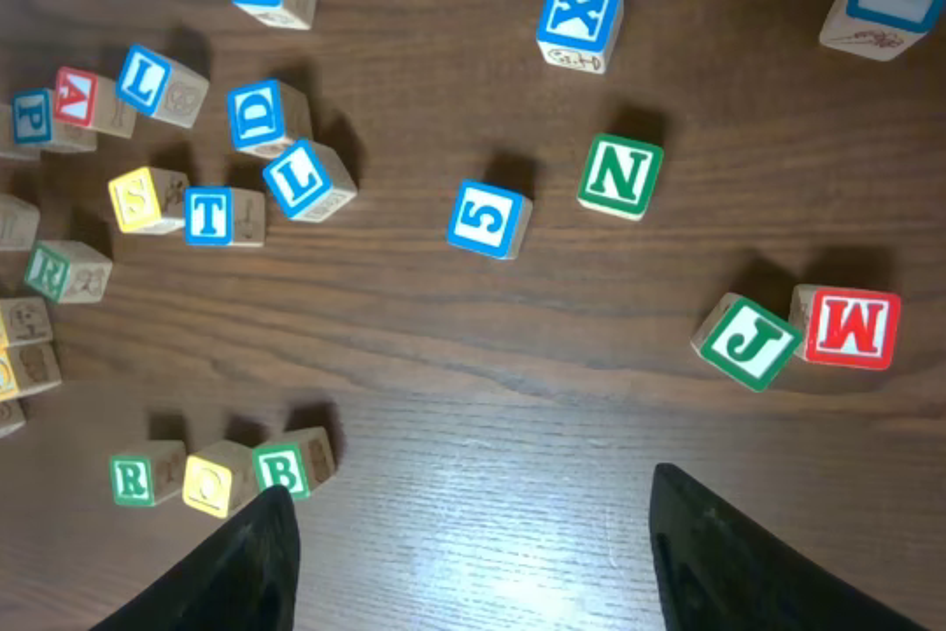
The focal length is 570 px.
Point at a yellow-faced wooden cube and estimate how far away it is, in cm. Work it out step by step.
Position in the image: (144, 191)
Endpoints: (148, 167), (148, 233)
Size in the image = 233 − 167 = 66 px
Physical size ≈ 3.7 cm
Distance from the camera = focal length × physical size / size in the image = 570 × 3.7 / 66 = 32.0 cm
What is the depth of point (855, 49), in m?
0.235
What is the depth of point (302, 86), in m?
0.313
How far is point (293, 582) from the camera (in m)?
0.093
